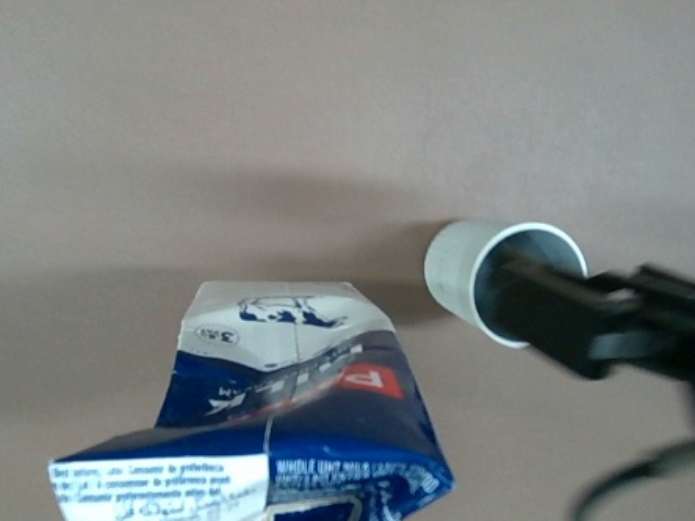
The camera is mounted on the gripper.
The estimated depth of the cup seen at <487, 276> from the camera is 39.3 cm.
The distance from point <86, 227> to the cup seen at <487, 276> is 27.5 cm.
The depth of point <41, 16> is 39.4 cm.
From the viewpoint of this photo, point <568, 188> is 48.9 cm away.
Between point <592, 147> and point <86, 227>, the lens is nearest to point <86, 227>.
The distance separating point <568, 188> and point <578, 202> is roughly 1.4 cm.
